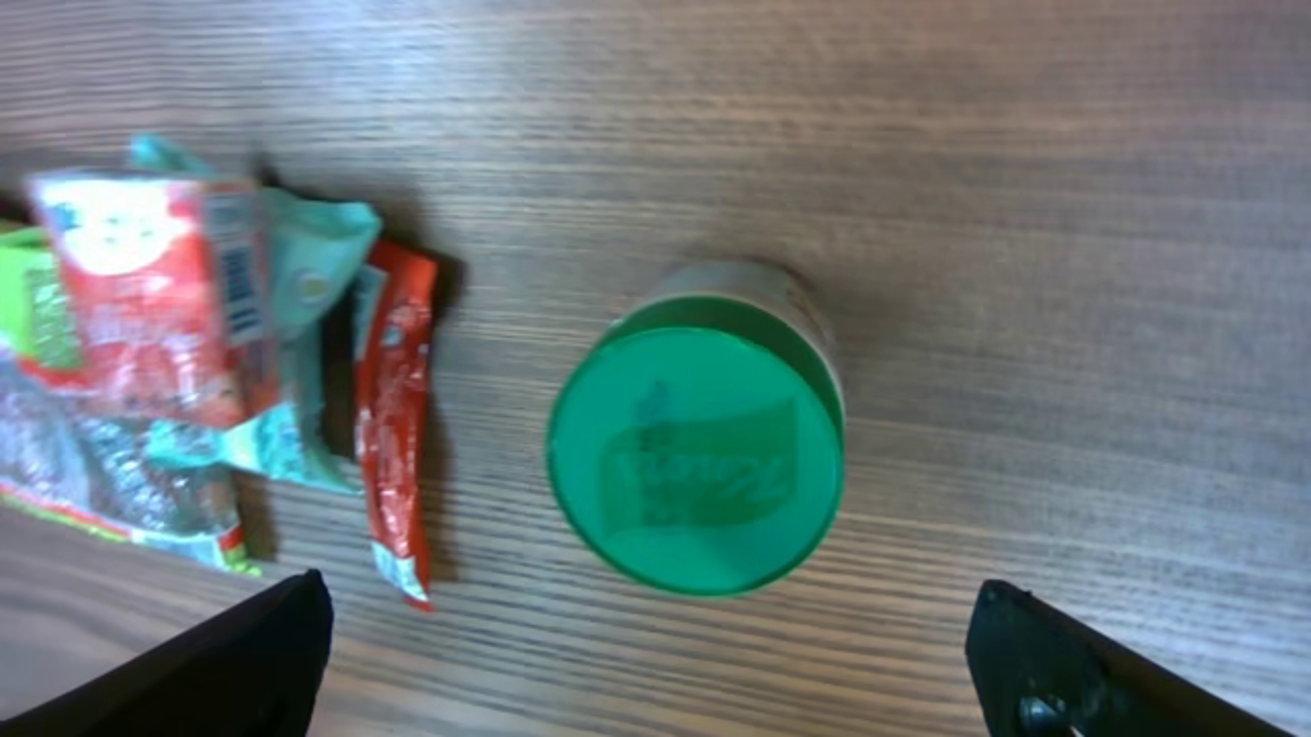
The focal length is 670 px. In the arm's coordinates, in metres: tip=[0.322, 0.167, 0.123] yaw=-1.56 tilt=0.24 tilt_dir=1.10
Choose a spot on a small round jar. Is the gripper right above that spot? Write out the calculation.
Small round jar: at (697, 455)
Spot straight below the gripper: (701, 454)
Gap right in the image ~ 0.000 m
Gap up in the image ~ 0.000 m
Image right, in the arm's axes = (cos(yaw), sin(yaw)) = (cos(-1.56), sin(-1.56)) = (0.011, -1.000)
Image up, in the arm's axes = (-sin(yaw), cos(yaw)) = (1.000, 0.011)
Move = gap right * image right + gap up * image up = 0.000 * (0.011, -1.000) + 0.000 * (1.000, 0.011) = (0.000, 0.000) m
Goal = tip + move = (0.322, 0.167) + (0.000, 0.000) = (0.322, 0.167) m
Length of the move = sqrt(0.000**2 + 0.000**2) = 0.000 m
Lined up (within 0.02 m)? 0.000 < 0.02, so yes
